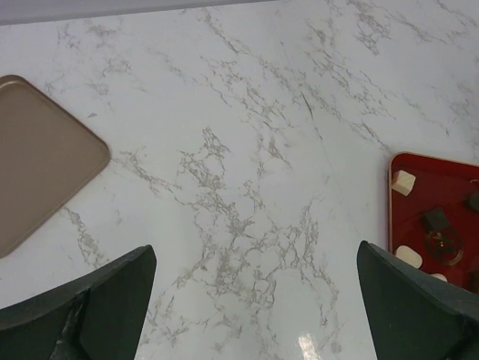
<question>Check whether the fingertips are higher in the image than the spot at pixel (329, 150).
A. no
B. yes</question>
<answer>A</answer>
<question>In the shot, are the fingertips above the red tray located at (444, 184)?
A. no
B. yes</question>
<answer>A</answer>
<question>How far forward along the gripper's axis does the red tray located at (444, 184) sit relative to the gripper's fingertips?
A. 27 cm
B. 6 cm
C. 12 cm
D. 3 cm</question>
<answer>A</answer>
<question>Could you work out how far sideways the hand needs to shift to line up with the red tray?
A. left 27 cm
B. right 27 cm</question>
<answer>B</answer>
